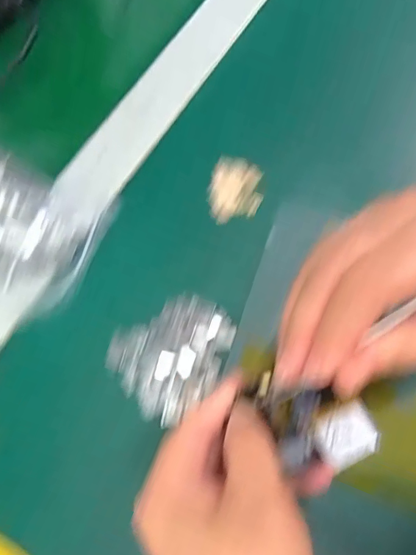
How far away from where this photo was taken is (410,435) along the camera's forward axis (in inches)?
12.13

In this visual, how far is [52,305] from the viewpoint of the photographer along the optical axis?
26.3 cm

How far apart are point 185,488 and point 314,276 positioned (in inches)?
3.97

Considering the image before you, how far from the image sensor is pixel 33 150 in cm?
54.0

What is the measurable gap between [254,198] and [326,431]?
0.530ft

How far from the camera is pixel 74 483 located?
0.783ft

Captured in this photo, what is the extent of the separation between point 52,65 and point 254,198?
344 mm

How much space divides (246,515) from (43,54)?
0.504 meters

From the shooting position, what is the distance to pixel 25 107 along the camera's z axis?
0.524 meters

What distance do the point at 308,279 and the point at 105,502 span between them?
0.535ft

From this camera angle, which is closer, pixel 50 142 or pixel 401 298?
pixel 401 298

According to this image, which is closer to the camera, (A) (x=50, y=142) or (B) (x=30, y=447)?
(B) (x=30, y=447)

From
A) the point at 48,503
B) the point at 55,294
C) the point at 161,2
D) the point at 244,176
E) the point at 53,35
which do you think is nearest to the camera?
the point at 48,503

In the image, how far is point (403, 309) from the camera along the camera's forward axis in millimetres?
163

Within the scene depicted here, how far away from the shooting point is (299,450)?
0.612 ft

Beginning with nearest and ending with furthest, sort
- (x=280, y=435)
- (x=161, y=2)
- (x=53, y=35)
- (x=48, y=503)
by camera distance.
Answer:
1. (x=280, y=435)
2. (x=48, y=503)
3. (x=53, y=35)
4. (x=161, y=2)

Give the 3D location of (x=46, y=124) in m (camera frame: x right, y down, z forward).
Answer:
(-0.178, -0.163, 0.541)

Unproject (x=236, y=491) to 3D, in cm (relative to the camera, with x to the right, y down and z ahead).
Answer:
(1.1, 8.4, 16.5)

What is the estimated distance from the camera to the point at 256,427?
0.191 meters

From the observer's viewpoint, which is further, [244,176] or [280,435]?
[244,176]

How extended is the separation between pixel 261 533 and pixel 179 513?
0.106 ft

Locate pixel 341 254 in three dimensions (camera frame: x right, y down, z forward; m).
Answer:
(0.054, -0.008, 0.182)

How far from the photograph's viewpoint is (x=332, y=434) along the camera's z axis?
0.175m
